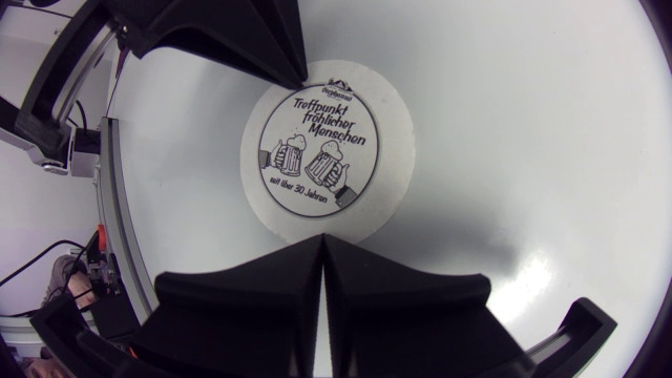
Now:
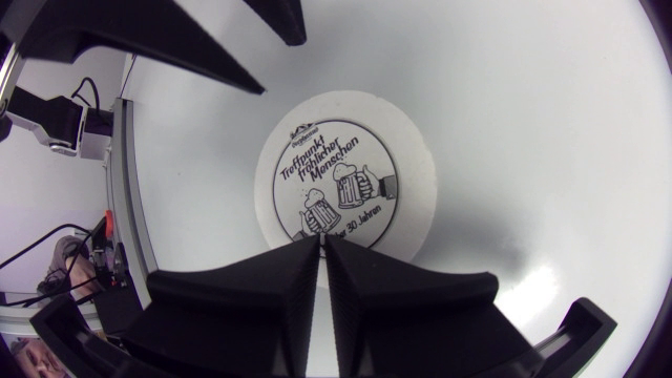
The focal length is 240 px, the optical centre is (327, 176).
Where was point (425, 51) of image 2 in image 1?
[368, 49]
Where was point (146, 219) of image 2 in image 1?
[136, 231]
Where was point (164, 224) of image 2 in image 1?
[151, 233]
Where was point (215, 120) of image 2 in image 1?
[190, 131]
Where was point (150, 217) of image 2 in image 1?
[139, 228]
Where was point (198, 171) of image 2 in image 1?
[178, 180]
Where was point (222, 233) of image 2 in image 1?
[200, 235]
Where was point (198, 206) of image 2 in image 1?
[180, 212]
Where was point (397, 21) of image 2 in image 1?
[343, 24]
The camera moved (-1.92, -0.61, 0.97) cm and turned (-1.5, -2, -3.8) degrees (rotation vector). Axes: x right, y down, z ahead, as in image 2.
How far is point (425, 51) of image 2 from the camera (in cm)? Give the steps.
In image 1: (368, 49)
Lens distortion: too large to triangulate
Depth ≈ 10.1 cm
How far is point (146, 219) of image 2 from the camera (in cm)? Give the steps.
In image 1: (136, 231)
Lens distortion: too large to triangulate
Depth ≈ 23.8 cm
